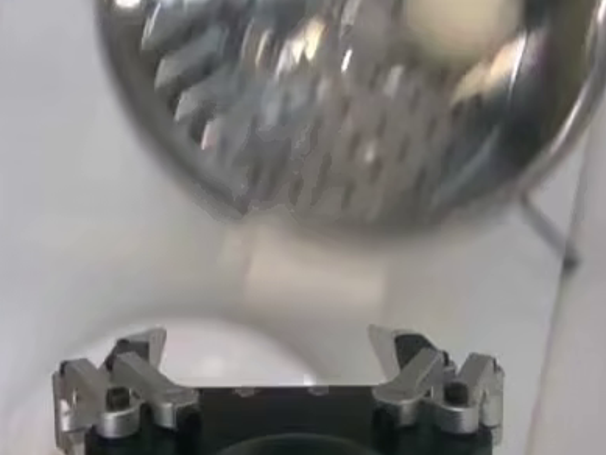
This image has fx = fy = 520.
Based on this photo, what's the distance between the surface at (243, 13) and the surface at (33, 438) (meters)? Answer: The distance is about 0.369 m.
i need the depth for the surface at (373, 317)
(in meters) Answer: Roughly 0.498 m from the viewpoint.
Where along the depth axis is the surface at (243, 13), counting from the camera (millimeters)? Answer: Roughly 311 mm from the viewpoint.
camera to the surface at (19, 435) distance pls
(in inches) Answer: It's roughly 15.7 in from the lens.
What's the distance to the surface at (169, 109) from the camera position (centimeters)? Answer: Its depth is about 29.6 cm.
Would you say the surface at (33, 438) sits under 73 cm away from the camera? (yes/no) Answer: Yes.
